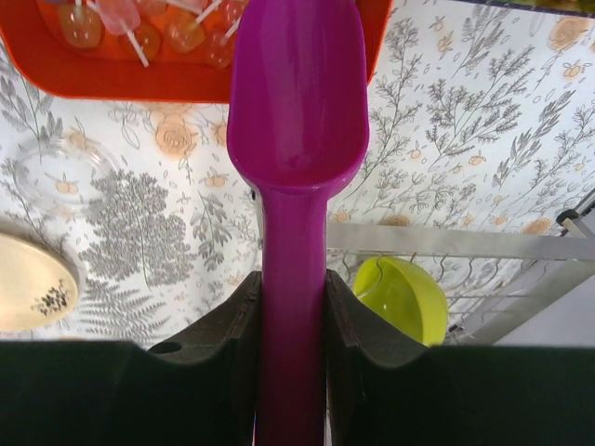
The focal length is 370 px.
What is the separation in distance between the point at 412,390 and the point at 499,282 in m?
0.559

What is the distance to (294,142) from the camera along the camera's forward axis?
0.402 ft

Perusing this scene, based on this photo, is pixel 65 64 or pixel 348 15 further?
pixel 65 64

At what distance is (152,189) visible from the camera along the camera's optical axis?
0.999 ft

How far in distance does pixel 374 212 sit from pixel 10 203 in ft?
1.053

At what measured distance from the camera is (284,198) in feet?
0.390

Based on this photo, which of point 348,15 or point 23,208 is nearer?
point 348,15

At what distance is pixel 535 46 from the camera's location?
277mm

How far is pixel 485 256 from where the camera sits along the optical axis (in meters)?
0.335

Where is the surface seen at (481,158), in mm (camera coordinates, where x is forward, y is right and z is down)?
(350, 177, -66)

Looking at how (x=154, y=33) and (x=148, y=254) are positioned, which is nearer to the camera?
(x=154, y=33)

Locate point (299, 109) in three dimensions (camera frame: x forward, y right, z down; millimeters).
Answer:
(125, 1, -40)

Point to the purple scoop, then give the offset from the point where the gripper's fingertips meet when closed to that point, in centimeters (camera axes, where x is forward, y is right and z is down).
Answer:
[296,111], offset (-2.4, 0.1, -5.9)

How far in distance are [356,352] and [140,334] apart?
0.460 metres

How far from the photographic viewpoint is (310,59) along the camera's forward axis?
129mm

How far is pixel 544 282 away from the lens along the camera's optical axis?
0.459m

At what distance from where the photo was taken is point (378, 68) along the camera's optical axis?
0.873 ft

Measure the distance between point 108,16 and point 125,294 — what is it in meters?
0.285
